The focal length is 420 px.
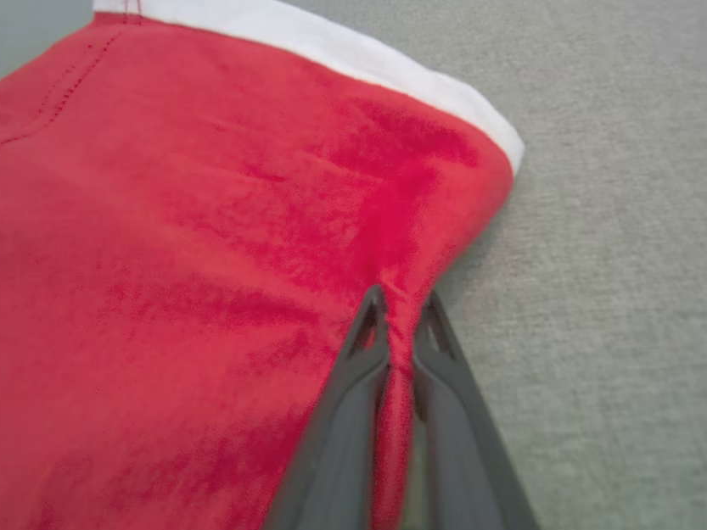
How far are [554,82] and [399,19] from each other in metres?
0.095

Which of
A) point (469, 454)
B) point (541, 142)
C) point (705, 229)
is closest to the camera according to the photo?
point (469, 454)

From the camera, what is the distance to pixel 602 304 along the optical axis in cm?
10.2

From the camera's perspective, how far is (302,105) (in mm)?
146

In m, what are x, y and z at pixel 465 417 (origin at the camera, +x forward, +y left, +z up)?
(0.063, -0.018, -0.024)

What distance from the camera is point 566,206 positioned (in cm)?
12.1

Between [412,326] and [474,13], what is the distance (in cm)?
19.0

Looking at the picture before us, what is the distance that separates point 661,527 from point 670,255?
0.229ft

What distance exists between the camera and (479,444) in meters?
0.059

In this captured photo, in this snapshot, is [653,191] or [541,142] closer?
[653,191]

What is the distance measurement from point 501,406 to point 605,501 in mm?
28

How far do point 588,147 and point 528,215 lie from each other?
0.039m

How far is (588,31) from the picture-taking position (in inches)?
6.96

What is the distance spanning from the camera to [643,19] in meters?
0.176

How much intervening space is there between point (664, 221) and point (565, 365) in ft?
0.186

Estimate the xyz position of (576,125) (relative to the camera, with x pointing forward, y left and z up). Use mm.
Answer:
(140, -80, 51)

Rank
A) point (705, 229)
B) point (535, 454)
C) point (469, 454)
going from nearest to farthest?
1. point (469, 454)
2. point (535, 454)
3. point (705, 229)

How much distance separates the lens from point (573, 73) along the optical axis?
159 mm

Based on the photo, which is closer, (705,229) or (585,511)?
(585,511)

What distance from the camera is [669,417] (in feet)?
0.274

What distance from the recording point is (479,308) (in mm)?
108

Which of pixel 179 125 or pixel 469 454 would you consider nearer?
pixel 469 454

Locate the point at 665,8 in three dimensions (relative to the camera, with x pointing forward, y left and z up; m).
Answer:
(0.181, -0.150, 0.125)
